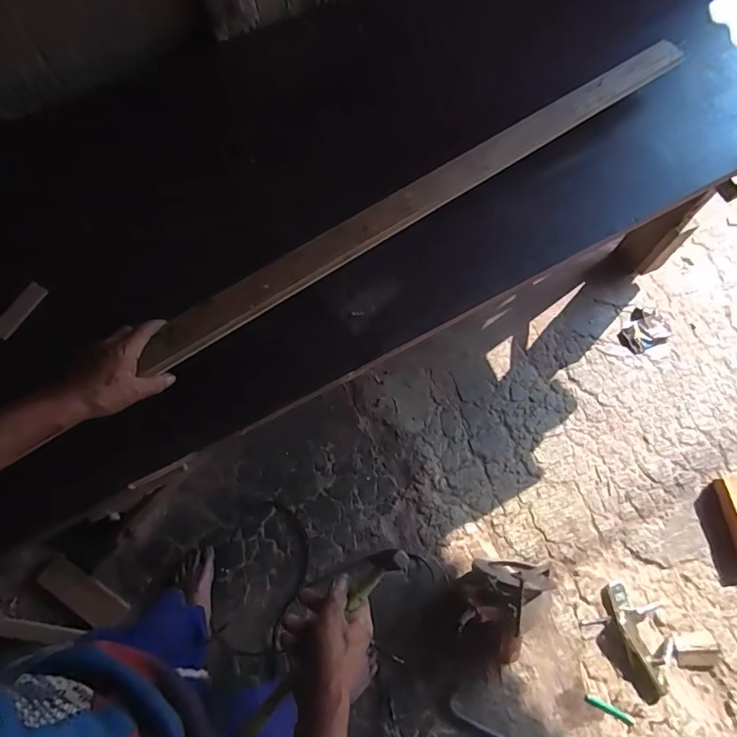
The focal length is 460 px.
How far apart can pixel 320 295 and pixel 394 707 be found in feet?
3.427

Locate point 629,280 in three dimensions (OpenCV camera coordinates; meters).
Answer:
(0.896, -0.302, 1.562)

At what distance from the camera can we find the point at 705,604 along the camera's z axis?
3.956ft

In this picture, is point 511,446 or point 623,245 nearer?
point 511,446

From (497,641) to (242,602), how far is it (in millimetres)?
651

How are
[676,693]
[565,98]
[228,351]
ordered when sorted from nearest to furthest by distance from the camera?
[228,351], [565,98], [676,693]

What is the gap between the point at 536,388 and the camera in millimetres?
1446

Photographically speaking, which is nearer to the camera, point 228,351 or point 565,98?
point 228,351

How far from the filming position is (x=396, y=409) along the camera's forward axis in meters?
1.398

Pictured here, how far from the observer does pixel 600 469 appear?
4.394 feet

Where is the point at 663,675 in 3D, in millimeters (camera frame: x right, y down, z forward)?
(723, 752, 1116)

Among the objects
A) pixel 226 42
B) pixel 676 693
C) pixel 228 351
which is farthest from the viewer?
pixel 676 693

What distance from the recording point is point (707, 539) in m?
1.265

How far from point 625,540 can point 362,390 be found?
853 mm

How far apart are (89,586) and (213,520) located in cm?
34.1

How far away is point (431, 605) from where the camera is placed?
117.4 cm

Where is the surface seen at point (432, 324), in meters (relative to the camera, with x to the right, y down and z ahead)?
(0.101, -0.069, 0.720)

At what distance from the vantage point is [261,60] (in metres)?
1.003

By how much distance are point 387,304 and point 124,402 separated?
39.8 cm

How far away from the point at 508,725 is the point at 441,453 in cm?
67.2

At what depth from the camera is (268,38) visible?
979 mm

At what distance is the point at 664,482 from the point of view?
132.7 centimetres

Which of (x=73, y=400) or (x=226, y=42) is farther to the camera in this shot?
(x=226, y=42)
